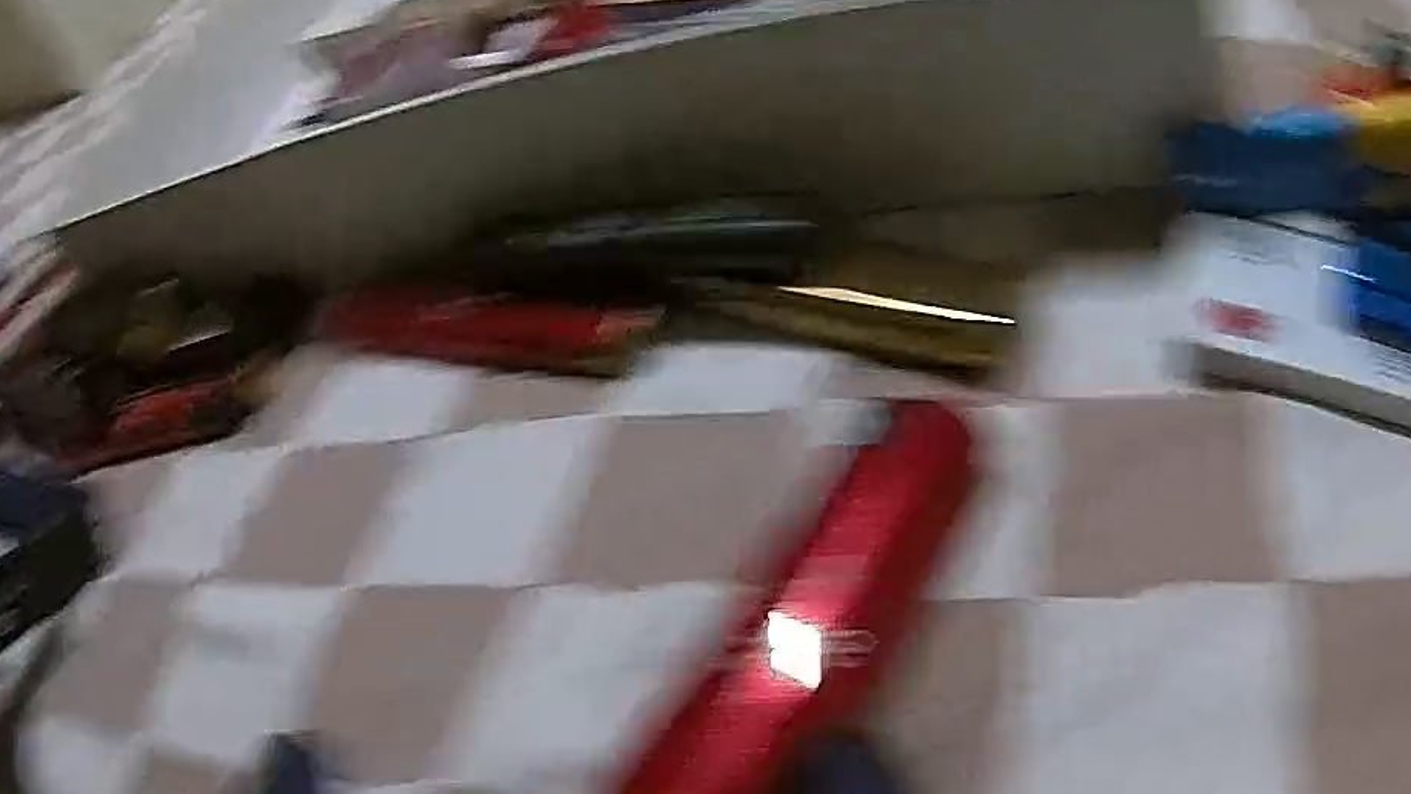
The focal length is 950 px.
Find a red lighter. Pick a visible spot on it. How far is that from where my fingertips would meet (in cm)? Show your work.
Where the fingertips would meet: at (589, 768), depth ≈ 12.9 cm
Red lighter: at (807, 647), depth ≈ 11.9 cm
Ahead = object depth - fingertip depth = 11.9 - 12.9 = -1.0 cm
Right of the fingertips ≈ 2.8 cm
Down from the fingertips ≈ -1.9 cm
Straight-line distance = √(ahead² + right² + down²) = √((-1.0)² + 2.8² + (-1.9)²) = 3.5 cm
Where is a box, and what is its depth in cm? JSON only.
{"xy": [20, 28], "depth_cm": 46.7}
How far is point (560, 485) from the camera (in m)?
0.168
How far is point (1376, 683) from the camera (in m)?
0.090
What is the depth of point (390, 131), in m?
0.187
